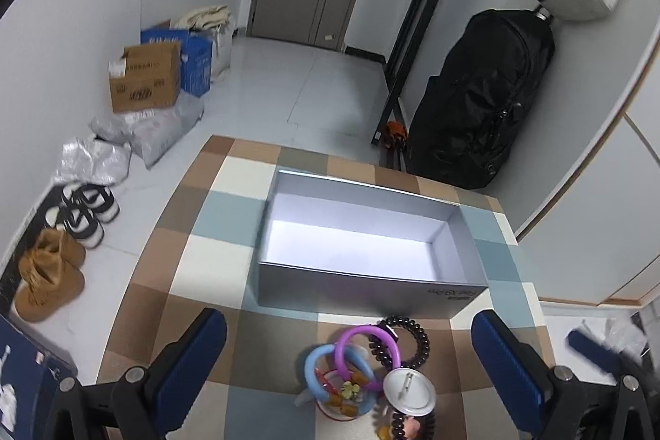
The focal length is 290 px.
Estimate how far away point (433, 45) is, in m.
1.061
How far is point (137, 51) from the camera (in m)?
0.687
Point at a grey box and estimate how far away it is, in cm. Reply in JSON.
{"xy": [339, 246], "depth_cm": 27.9}
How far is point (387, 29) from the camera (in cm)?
194.2
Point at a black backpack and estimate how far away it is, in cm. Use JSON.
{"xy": [470, 113], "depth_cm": 47.1}
